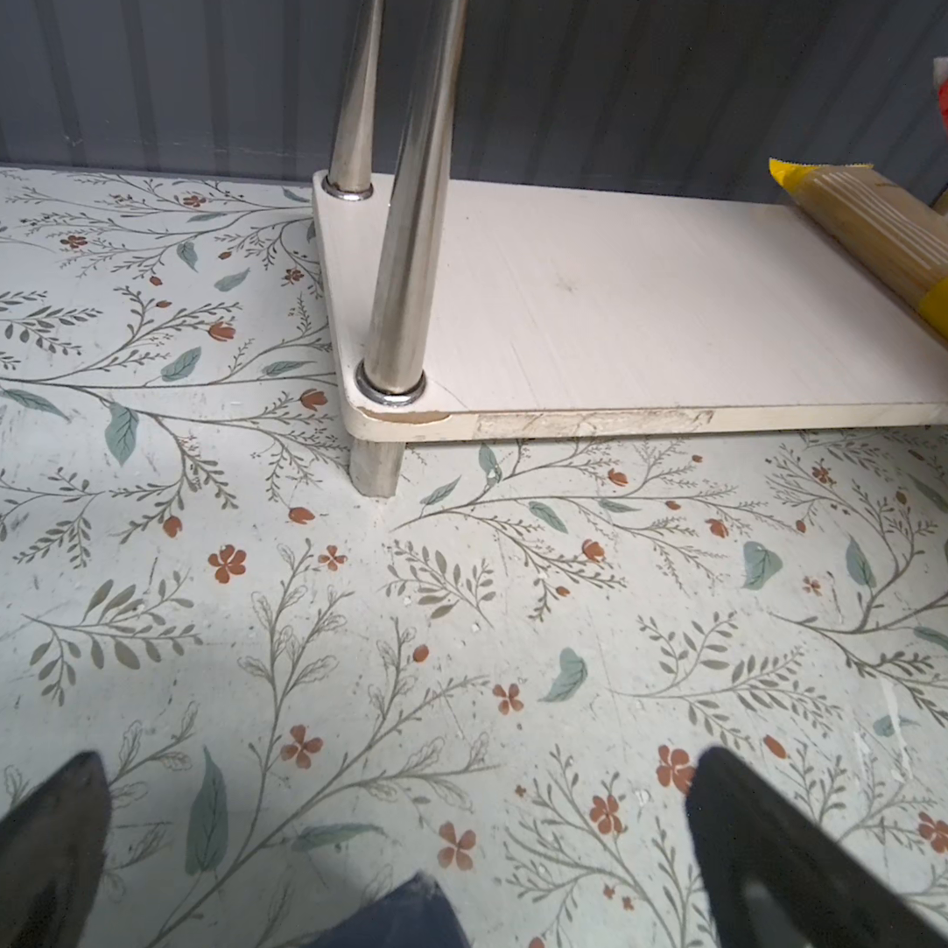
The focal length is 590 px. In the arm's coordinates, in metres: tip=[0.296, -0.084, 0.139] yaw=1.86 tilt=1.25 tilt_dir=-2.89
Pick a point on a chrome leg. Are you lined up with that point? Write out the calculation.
Chrome leg: pixel (354, 133)
Where the gripper would land, going straight down: (341, 925)
Error right in the image ≈ -0.020 m (measured in the arm's xy plane; from this camera angle, the point appears right of the landing spot)
Error up in the image ≈ 0.309 m
Image right, in the arm's axes = (cos(yaw), sin(yaw)) = (cos(1.86), sin(1.86)) = (-0.285, 0.958)
Image up, in the arm's axes = (-sin(yaw), cos(yaw)) = (-0.958, -0.285)
Move = error right · image right + error up · image up = -0.020 · (-0.285, 0.958) + 0.309 · (-0.958, -0.285) = (-0.290, -0.107) m
Goal = tip + move = (0.296, -0.084) + (-0.290, -0.107) = (0.006, -0.191) m
Length of the move = √((-0.290)² + (-0.107)²) = 0.309 m
Lined up (within 0.02 m)? 0.309 ≥ 0.02, so no
